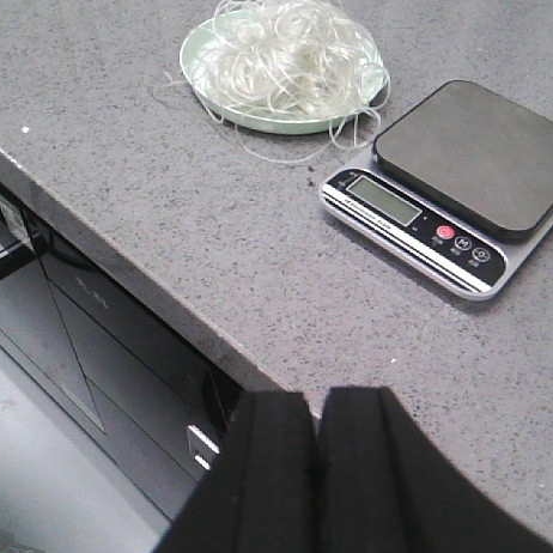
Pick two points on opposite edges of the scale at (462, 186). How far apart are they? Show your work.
Actual size ~ 14.1 cm
Edges: (392, 124), (540, 240)
Apparent size = sqrt((540 - 392)**2 + (240 - 124)**2) = 188 px
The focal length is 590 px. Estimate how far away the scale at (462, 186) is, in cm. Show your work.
Distance from the camera = focal length * actual size / apparent size = 590 * 14.1 / 188 = 44.2 cm
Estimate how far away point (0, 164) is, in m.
0.474
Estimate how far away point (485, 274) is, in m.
0.395
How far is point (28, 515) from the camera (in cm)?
111.4
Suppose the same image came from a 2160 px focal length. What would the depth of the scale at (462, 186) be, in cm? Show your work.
Distance from the camera = focal length * actual size / apparent size = 2160 * 14.1 / 188 = 162.0 cm
